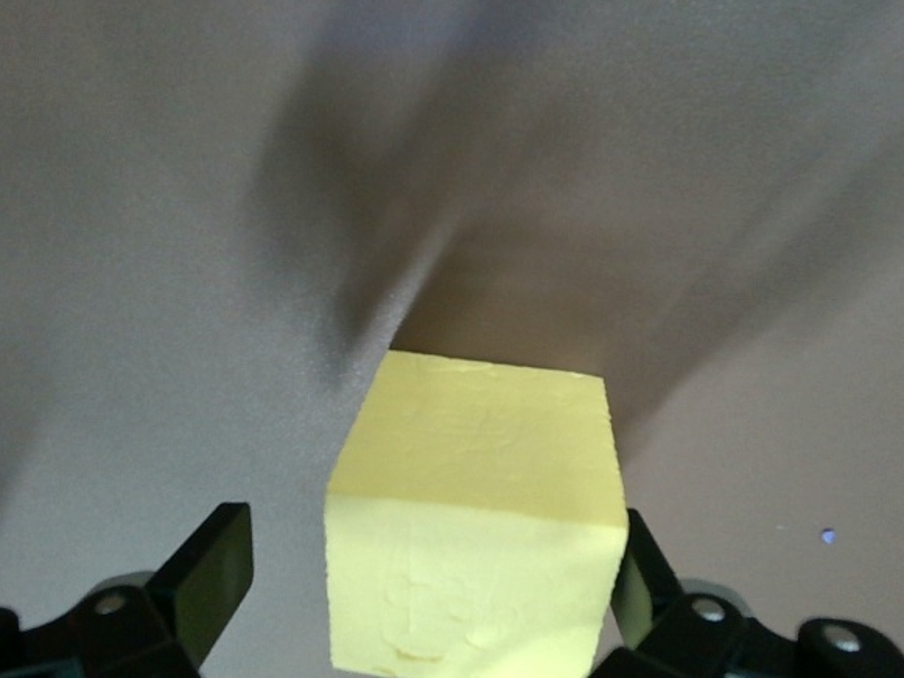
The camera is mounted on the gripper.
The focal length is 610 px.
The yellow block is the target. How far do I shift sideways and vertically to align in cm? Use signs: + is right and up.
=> 1.2, 2.7
